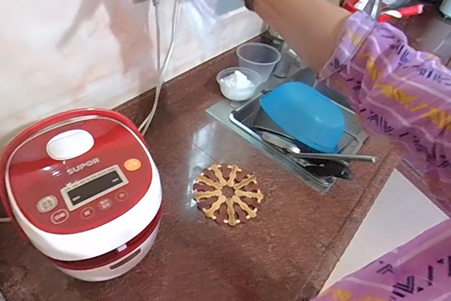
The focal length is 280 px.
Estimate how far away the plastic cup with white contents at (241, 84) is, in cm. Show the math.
Endpoints: (216, 80), (261, 80)
Real size ≈ 14.7 cm
Size in the image = 261 - 216 = 45 px
Depth = focal length · real size / size in the image = 280 · 14.7 / 45 = 91.5 cm
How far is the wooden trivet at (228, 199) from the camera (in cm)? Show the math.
Endpoints: (192, 195), (263, 195)
Real size ≈ 16.9 cm
Size in the image = 263 - 192 = 71 px
Depth = focal length · real size / size in the image = 280 · 16.9 / 71 = 66.6 cm
